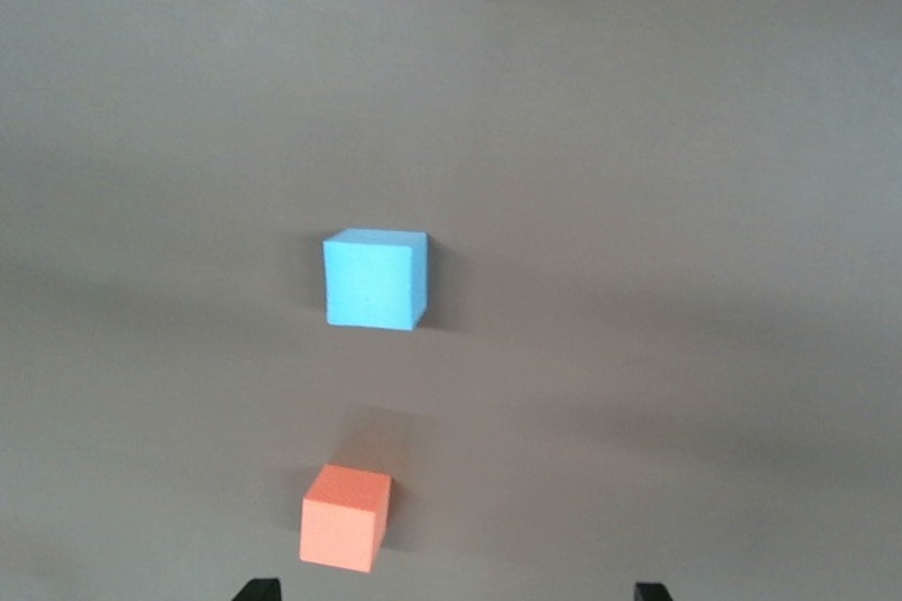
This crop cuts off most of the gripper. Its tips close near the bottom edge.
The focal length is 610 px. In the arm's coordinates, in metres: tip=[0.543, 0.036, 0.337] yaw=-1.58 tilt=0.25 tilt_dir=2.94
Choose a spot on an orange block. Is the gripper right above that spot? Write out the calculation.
Orange block: at (345, 520)
Where the gripper would land: (505, 298)
Gap right in the image: about -0.133 m
Gap up in the image: about -0.176 m
Image right, in the arm's axes = (cos(yaw), sin(yaw)) = (cos(-1.58), sin(-1.58)) = (-0.009, -1.000)
Image up, in the arm's axes = (-sin(yaw), cos(yaw)) = (1.000, -0.009)
Move = gap right * image right + gap up * image up = -0.133 * (-0.009, -1.000) + (-0.176) * (1.000, -0.009) = (-0.175, 0.135) m
Target = tip + move = (0.543, 0.036) + (-0.175, 0.135) = (0.368, 0.171) m
Distance to move = sqrt((-0.175)^2 + 0.135^2) = 0.221 m
Lined up (within 0.02 m)? 0.221 >= 0.02, so no
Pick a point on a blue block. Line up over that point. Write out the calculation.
Blue block: at (376, 280)
Where the gripper would land: (505, 298)
Gap right in the image: about -0.087 m
Gap up in the image: about 0.028 m
Image right, in the arm's axes = (cos(yaw), sin(yaw)) = (cos(-1.58), sin(-1.58)) = (-0.009, -1.000)
Image up, in the arm's axes = (-sin(yaw), cos(yaw)) = (1.000, -0.009)
Move = gap right * image right + gap up * image up = -0.087 * (-0.009, -1.000) + 0.028 * (1.000, -0.009) = (0.029, 0.087) m
Target = tip + move = (0.543, 0.036) + (0.029, 0.087) = (0.572, 0.123) m
Distance to move = sqrt(0.029^2 + 0.087^2) = 0.092 m
Lined up before the move (within 0.02 m)? 0.092 >= 0.02, so no
